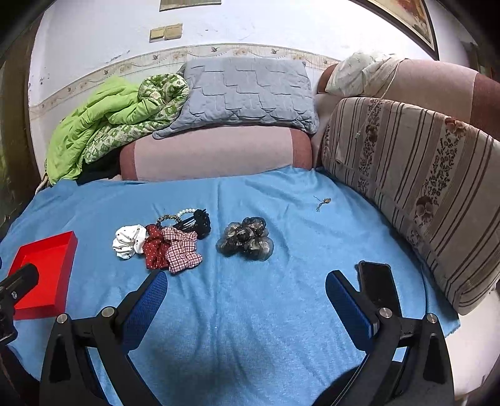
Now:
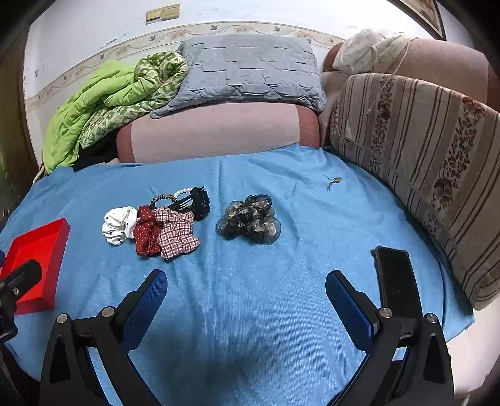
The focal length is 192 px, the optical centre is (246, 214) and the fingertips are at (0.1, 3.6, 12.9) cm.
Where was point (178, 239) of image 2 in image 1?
[184, 255]
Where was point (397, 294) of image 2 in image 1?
[380, 303]
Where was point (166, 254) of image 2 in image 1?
[173, 269]
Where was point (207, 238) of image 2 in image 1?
[208, 255]
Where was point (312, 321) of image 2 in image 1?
[300, 325]
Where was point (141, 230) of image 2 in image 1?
[150, 247]
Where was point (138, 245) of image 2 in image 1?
[148, 259]
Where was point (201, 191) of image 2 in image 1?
[203, 213]
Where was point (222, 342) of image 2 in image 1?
[223, 342]
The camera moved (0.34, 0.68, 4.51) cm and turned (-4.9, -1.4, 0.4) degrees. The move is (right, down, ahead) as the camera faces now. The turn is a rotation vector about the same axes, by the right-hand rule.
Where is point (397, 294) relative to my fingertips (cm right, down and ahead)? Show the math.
In image 1: (380, 303)
Lens distortion: too large to triangulate
Depth by eye ≈ 19.6 cm
Right of the camera ≈ 22.0 cm
Down from the camera ≈ 11.7 cm
From the fingertips = (right, down, depth) - fingertips = (22.0, 11.7, 19.6) - (0.1, 3.6, 12.9) = (21.9, 8.1, 6.7) cm
Would closing now pinch that exact spot? no
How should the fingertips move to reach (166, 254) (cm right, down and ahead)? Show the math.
In image 1: (173, 269)
Lens distortion: small
Corrected for the turn = (173, 269) rotated by (4.9, 1.4, -0.4) degrees = (180, 252)
Parallax in x = 180 - 166 = 14 px
Pixels from centre = 180 - 246 = -66 px
Depth = (focal length × move right - pixels from centre × move ahead) / parallax = (192 × 0.34 - (-66) × 4.51) / 14 = (65.28 - (-297.66)) / 14 = 362.94 / 14 = 25.9 cm
Right of the camera ≈ -11.7 cm
Down from the camera ≈ 5.9 cm
From the fingertips = (right, down, depth) - fingertips = (-11.7, 5.9, 25.9) - (0.1, 3.6, 12.9) = (-11.8, 2.3, 13.0) cm
Would closing now pinch that exact spot? no
